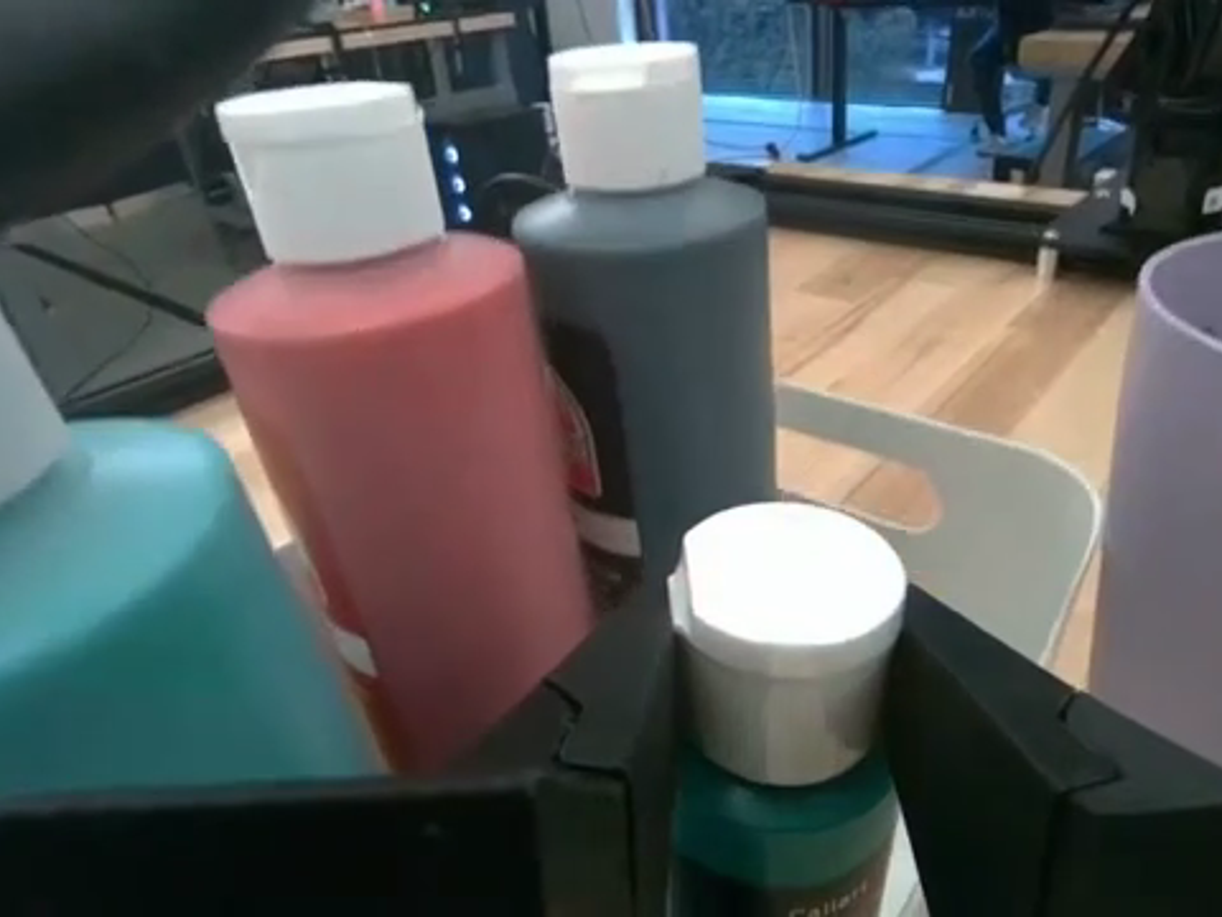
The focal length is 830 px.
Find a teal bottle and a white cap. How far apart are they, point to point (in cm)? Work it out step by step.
Teal bottle: pixel (120, 661), depth ≈ 7.6 cm
White cap: pixel (787, 584), depth ≈ 9.3 cm
Gap in the image plane ≈ 6.4 cm
Depth gap = 9.3 − 7.6 = 1.7 cm
Total distance = √(gap in the image plane² + depth gap²) = √(6.4² + 1.7²) = 6.6 cm
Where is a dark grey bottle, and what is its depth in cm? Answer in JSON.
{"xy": [647, 240], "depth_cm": 16.0}
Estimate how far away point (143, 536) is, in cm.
8.3
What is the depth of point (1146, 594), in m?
0.135
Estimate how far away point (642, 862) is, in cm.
5.2
